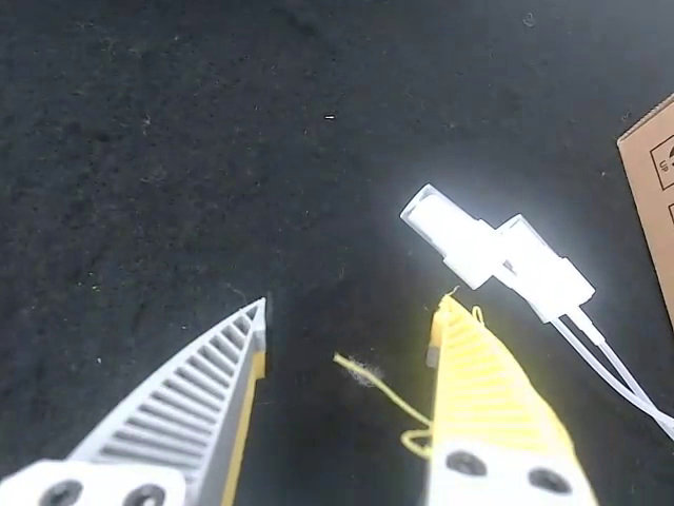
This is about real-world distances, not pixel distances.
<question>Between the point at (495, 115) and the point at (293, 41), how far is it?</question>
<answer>105 millimetres</answer>
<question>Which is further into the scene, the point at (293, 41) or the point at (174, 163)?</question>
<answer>The point at (293, 41)</answer>
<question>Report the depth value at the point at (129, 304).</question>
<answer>156 millimetres</answer>
